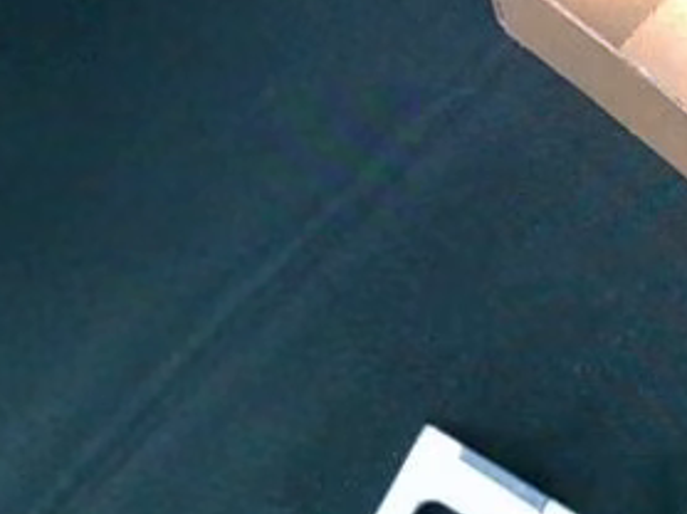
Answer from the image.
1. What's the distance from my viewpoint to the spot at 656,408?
21.0 centimetres
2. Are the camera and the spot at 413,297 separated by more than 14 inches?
no
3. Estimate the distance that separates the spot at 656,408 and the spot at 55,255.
15.1 centimetres
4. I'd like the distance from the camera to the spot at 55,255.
25.2 centimetres
